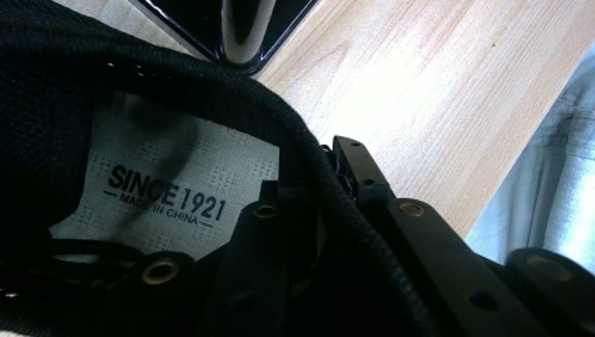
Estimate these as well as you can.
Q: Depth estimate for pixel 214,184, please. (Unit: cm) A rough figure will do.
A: 13 cm
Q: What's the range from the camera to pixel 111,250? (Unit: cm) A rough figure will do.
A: 12 cm
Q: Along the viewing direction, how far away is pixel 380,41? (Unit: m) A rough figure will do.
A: 0.16 m
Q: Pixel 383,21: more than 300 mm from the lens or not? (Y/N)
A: N
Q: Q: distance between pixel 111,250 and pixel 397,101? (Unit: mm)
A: 151 mm
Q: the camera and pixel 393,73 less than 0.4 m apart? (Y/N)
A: Y
